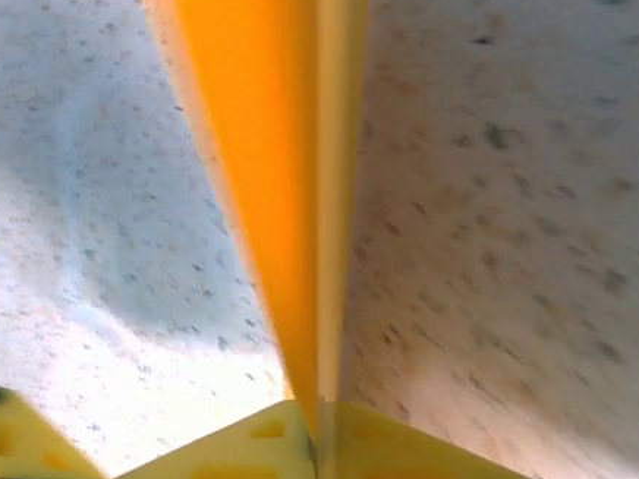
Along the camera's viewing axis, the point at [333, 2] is 0.102 metres out.
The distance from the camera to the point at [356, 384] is 0.129 metres.
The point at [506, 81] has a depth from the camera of 0.093 metres.
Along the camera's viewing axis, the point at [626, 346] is 0.090 metres out.
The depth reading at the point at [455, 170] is 0.103 metres.
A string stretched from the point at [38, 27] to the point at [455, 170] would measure 0.165 metres.
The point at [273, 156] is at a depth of 0.099 metres.
